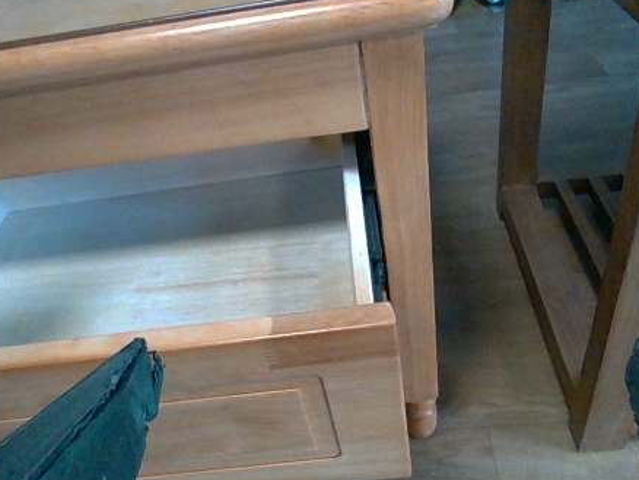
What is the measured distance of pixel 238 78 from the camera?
13.59 inches

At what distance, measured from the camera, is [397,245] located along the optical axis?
0.44 meters

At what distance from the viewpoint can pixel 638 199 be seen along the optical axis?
389mm

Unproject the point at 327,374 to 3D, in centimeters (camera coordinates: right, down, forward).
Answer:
(0.4, 6.4, 28.0)

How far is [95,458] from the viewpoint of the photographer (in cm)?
8.0

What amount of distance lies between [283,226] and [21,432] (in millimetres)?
411

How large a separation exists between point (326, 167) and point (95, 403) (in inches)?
18.33

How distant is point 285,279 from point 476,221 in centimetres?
52.5

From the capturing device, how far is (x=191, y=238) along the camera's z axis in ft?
1.61

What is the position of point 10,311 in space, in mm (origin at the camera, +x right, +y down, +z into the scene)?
(-242, 56, 459)

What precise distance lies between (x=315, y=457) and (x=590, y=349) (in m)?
0.32

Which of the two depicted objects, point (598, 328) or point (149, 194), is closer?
point (598, 328)

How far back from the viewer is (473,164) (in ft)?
3.26

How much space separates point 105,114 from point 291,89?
0.12 metres

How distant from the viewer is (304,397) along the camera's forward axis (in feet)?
0.96

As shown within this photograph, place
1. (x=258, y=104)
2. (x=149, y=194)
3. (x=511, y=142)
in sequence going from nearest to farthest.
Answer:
1. (x=258, y=104)
2. (x=149, y=194)
3. (x=511, y=142)

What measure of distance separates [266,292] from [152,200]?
176 millimetres

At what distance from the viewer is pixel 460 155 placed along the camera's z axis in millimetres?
1021

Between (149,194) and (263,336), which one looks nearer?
(263,336)

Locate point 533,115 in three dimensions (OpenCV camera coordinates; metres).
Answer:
(0.287, -0.166, 0.766)

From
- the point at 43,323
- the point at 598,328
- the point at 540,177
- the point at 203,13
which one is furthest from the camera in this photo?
the point at 540,177

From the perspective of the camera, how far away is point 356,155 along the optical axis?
1.401 ft
